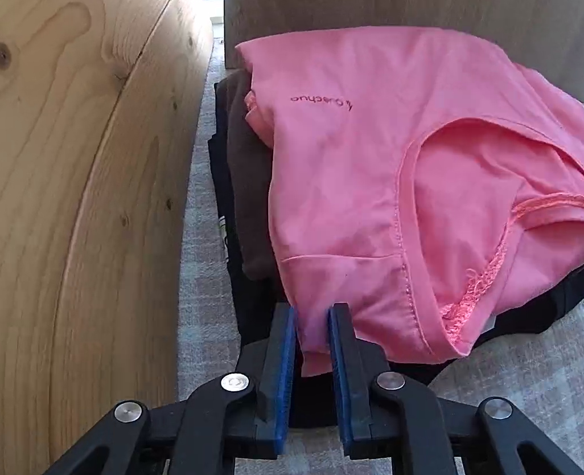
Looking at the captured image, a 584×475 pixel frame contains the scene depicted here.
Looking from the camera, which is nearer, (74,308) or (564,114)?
(74,308)

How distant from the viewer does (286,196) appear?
0.129m

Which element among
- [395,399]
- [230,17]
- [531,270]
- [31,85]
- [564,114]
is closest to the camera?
[395,399]

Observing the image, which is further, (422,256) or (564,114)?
(564,114)

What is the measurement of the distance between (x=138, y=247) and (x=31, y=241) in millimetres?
74

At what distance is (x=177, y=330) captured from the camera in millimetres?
189

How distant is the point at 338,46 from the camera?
0.178m

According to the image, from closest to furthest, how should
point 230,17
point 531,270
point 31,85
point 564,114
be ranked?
point 31,85
point 531,270
point 564,114
point 230,17

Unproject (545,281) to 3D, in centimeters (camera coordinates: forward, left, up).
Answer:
(13.1, -11.7, -2.2)

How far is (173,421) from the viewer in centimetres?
6.6

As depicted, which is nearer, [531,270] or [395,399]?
[395,399]

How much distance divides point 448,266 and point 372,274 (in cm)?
3.3

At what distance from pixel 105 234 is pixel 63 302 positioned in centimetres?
4.4

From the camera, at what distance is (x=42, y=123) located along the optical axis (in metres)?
0.104

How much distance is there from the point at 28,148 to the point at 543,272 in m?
0.220

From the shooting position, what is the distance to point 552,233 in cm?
13.7

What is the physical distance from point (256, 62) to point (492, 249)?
0.153 m

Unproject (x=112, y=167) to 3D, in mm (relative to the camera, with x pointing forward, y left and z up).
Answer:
(154, 89, 33)

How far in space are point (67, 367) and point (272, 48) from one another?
0.191 m

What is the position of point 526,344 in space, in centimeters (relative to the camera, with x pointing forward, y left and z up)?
(19.7, -16.3, -7.7)

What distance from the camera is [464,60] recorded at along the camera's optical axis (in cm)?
18.3

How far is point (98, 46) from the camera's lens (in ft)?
0.463

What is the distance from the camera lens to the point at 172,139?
8.91 inches
